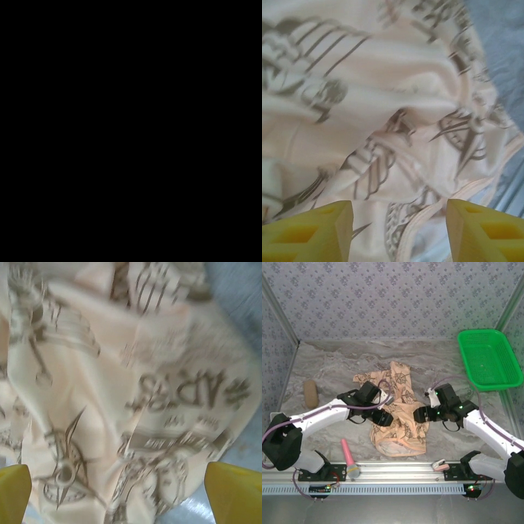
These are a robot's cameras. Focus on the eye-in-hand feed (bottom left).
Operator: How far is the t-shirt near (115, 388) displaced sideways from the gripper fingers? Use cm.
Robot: left by 0.1
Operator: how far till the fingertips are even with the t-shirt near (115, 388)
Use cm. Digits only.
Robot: 8.6
